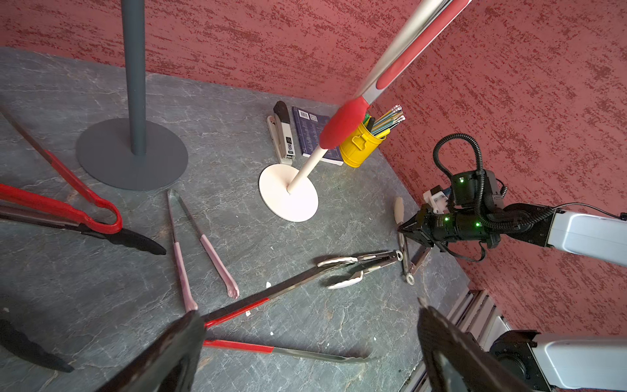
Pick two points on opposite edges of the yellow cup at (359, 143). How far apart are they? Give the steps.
True size: about 10.7 cm
Edge pixels: (344, 161), (370, 133)
Apparent size = sqrt((370 - 344)^2 + (161 - 133)^2) = 38 px
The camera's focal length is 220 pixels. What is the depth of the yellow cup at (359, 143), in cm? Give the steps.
Depth = focal length * true size / apparent size = 220 * 10.7 / 38 = 61.9 cm
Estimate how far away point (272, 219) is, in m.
0.42
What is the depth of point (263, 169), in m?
0.48
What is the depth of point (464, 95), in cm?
65.8
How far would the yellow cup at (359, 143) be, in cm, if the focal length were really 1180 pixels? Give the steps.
Depth = focal length * true size / apparent size = 1180 * 10.7 / 38 = 332.3 cm
